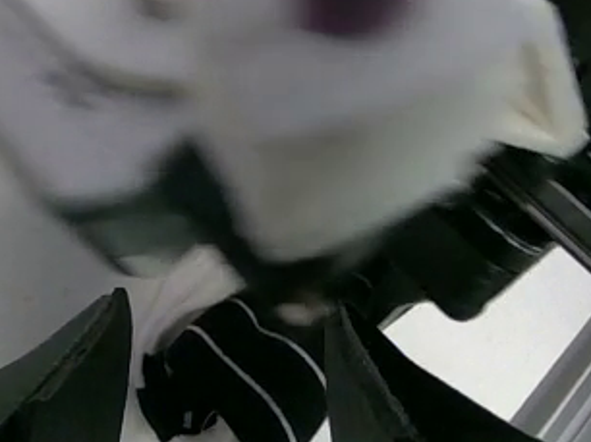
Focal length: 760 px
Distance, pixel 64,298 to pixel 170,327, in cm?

3.2 cm

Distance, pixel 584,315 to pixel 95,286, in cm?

22.8 cm

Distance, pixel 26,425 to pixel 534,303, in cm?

26.5 cm

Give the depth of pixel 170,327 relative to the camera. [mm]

211 mm

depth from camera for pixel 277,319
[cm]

19.8 cm

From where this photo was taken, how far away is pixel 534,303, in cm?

31.5 cm

